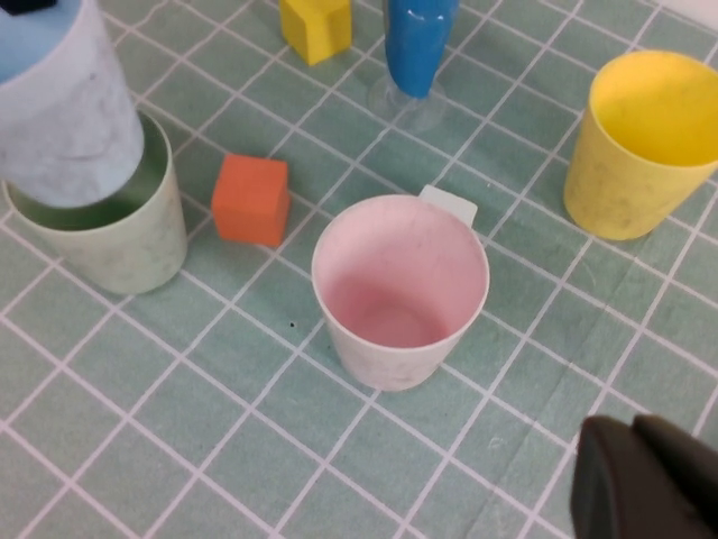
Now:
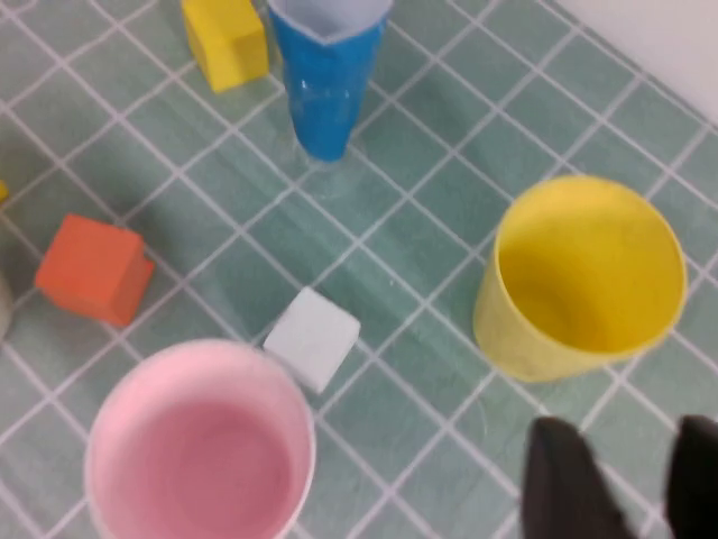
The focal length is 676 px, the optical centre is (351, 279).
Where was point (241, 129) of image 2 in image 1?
[338, 89]
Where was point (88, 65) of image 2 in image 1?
[203, 59]
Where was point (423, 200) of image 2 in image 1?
[500, 122]
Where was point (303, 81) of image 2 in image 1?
[409, 10]
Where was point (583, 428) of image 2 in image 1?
[675, 269]
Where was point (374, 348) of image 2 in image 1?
[486, 234]
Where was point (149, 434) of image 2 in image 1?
[333, 295]
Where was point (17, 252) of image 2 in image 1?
hidden
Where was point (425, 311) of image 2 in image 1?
[522, 203]
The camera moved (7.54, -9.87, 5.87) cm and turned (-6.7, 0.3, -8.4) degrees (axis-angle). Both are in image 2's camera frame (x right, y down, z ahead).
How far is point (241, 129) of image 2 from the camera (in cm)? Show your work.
In image 1: (338, 89)
Lens distortion: small
With the camera's turn undone = (338, 89) rotated by (6.7, -0.3, 8.4) degrees = (369, 1)
Shift in x = 369 - 241 = 128 px
Pixels from centre = 369 - 351 = 18 px
Depth = (focal length * move right - pixels from centre * move ahead) / shift = (676 * 7.54 - 18 * 5.87) / 128 = (5097.04 - 105.66) / 128 = 4991.38 / 128 = 39.0 cm
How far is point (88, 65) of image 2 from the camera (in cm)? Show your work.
In image 1: (203, 59)
Lens distortion: small
With the camera's turn undone = (203, 59) rotated by (6.7, -0.3, 8.4) degrees = (233, -53)
Shift in x = 233 - 88 = 145 px
Pixels from centre = 233 - 351 = -118 px
Depth = (focal length * move right - pixels from centre * move ahead) / shift = (676 * 7.54 - (-118) * 5.87) / 145 = (5097.04 - (-692.66)) / 145 = 5789.7 / 145 = 39.9 cm
